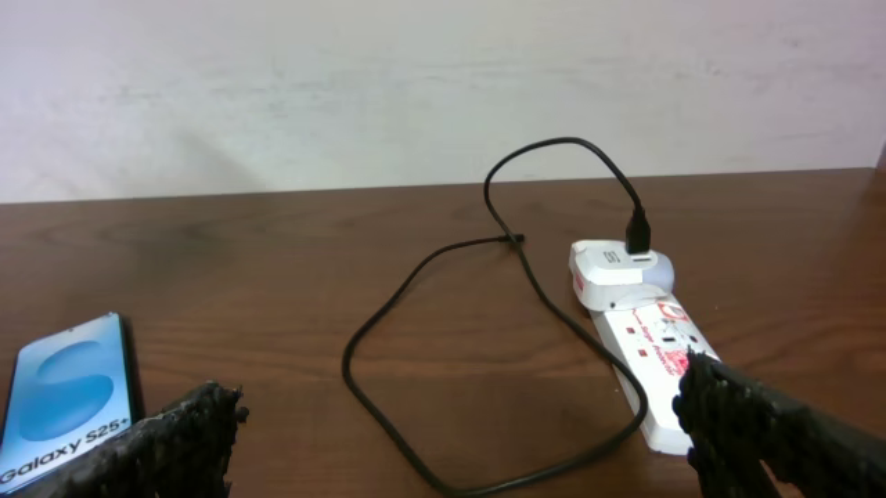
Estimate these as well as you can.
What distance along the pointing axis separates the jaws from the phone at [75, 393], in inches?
About 6.7 in, forward only.
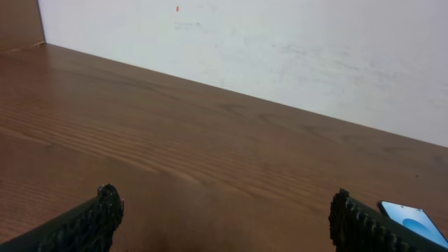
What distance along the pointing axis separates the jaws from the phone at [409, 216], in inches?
About 7.1 in, forward only.
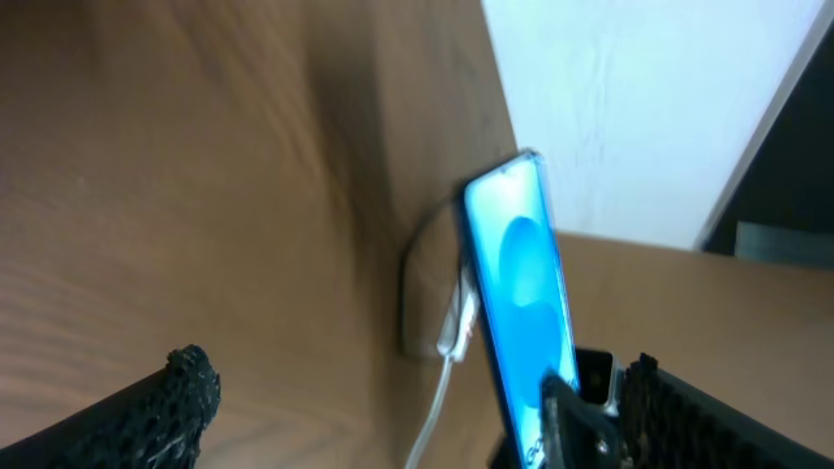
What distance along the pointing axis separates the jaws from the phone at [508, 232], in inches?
About 4.5 in, forward only.
